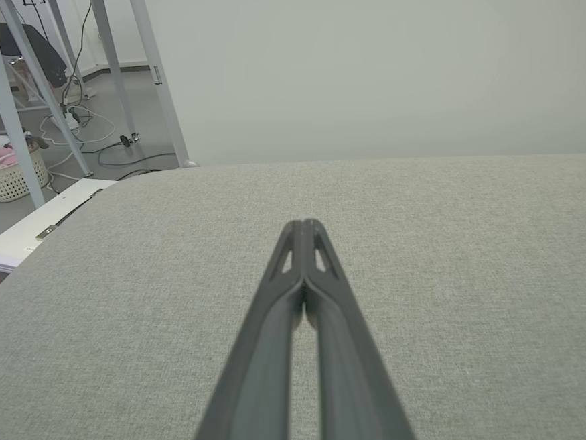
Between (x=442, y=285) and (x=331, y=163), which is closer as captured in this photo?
(x=442, y=285)

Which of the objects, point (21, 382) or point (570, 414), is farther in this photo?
point (21, 382)

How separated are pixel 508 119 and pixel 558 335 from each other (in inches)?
20.61

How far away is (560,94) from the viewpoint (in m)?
0.57

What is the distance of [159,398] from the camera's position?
0.22 m

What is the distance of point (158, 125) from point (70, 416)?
175.5cm

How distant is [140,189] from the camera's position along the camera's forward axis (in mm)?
454

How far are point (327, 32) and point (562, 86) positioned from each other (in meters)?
0.43

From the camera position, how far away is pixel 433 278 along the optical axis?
0.27 metres

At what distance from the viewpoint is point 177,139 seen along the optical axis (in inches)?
29.14

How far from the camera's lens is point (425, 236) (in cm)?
30.9

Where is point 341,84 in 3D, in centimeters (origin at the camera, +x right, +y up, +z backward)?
(9.4, 25.9, -61.0)

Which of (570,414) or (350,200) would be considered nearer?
(570,414)

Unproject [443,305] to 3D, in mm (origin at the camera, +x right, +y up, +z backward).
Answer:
(114, -64, -249)

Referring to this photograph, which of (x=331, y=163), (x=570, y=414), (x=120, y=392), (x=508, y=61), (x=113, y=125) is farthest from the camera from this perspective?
(x=113, y=125)

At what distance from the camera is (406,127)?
2.116ft

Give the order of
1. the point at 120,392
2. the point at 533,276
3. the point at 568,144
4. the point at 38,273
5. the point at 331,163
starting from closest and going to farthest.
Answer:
the point at 120,392, the point at 533,276, the point at 38,273, the point at 331,163, the point at 568,144

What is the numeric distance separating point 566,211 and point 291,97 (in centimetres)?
48.4

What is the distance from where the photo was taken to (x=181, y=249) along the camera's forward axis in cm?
33.0

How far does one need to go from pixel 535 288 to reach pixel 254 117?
0.57 m

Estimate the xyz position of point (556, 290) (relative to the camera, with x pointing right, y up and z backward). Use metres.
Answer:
(0.204, -0.054, -0.249)

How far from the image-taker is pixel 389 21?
1.757 feet

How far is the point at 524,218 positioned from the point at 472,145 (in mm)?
388
